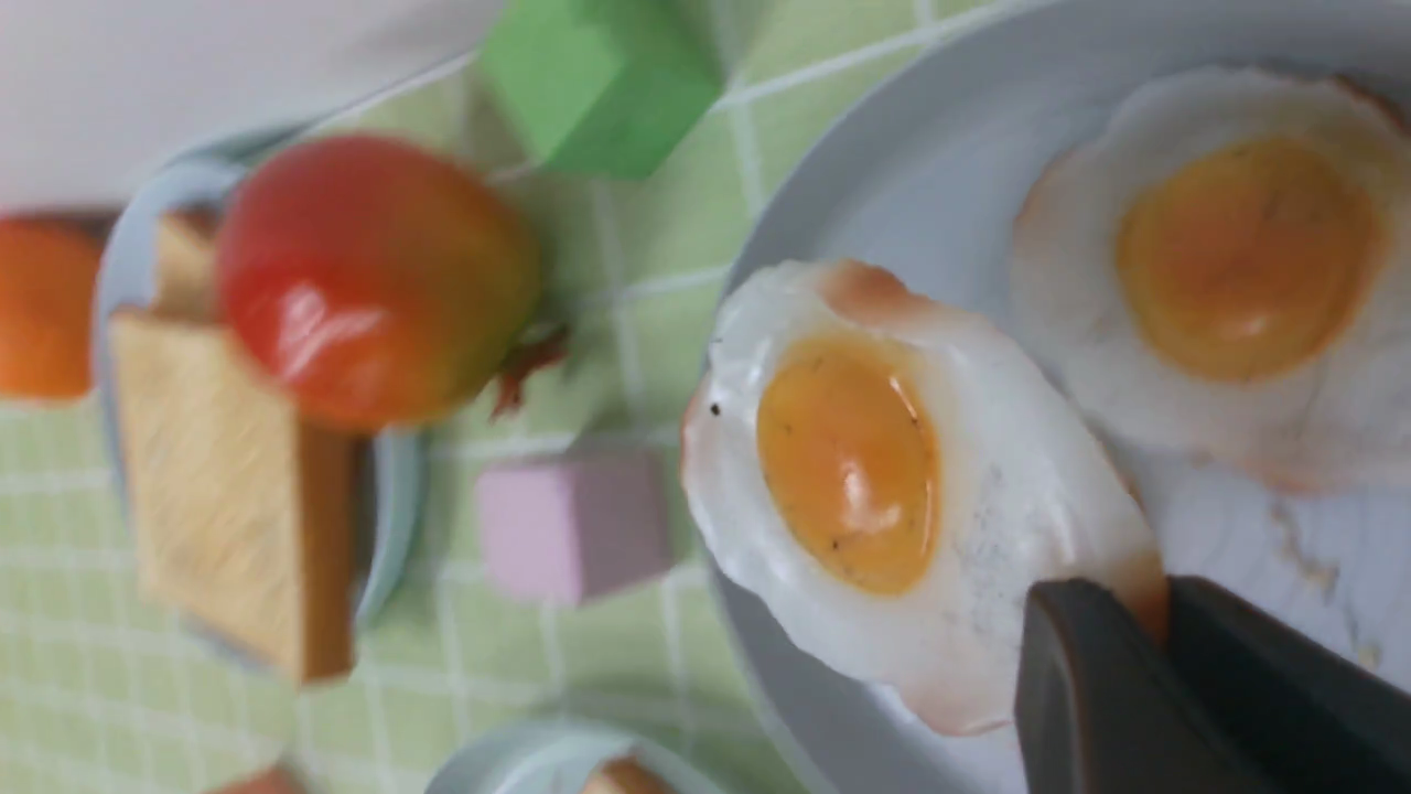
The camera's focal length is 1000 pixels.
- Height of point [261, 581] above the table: 3.9 cm
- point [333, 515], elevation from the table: 2.7 cm
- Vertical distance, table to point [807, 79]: 0.0 cm
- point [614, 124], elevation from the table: 2.8 cm
